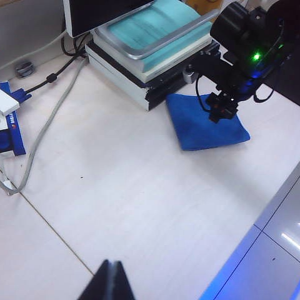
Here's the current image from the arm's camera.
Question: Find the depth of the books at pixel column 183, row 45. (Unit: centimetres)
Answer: It's roughly 69.0 cm from the lens.

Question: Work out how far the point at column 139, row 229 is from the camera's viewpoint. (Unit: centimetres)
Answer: Its depth is about 50.4 cm.

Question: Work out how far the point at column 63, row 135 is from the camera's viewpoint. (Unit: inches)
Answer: Roughly 23.3 in.

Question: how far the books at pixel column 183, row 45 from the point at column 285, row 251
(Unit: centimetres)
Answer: About 114.4 cm, straight-line.

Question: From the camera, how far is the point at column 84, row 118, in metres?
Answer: The camera is 0.627 m from the point at column 84, row 118.

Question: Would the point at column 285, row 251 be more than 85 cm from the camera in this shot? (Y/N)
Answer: Y

